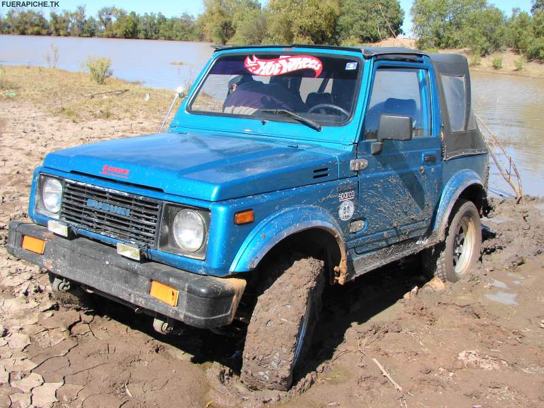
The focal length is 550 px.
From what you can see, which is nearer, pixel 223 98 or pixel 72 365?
pixel 72 365

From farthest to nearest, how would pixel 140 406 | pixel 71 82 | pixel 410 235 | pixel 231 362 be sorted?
pixel 71 82 → pixel 410 235 → pixel 231 362 → pixel 140 406

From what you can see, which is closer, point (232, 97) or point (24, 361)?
point (24, 361)

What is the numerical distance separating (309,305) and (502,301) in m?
2.46

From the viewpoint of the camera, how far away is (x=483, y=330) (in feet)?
13.8

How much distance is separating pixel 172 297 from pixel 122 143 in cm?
133

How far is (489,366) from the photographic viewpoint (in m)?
3.66

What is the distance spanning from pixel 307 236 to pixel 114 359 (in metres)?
1.45

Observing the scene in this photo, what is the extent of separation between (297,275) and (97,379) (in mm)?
1342

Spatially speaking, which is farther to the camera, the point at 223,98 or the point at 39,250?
the point at 223,98

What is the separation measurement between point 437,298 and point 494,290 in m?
0.72

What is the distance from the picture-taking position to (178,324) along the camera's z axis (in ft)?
10.5

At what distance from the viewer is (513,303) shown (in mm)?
4797

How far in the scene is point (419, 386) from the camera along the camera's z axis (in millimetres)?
3383

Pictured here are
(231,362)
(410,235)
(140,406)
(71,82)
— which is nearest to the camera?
(140,406)

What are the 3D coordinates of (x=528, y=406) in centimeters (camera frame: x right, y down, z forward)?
(150, 119, 322)

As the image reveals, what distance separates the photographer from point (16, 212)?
600 centimetres

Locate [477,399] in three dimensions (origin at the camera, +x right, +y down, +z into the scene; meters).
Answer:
(1.22, 1.16, 3.26)

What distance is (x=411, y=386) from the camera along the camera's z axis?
3383 millimetres

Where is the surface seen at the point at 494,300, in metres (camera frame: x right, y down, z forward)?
(1.97, 0.86, 4.84)

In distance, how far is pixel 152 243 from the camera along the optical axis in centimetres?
295

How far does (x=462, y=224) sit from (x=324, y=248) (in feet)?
7.25

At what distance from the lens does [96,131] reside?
35.8ft
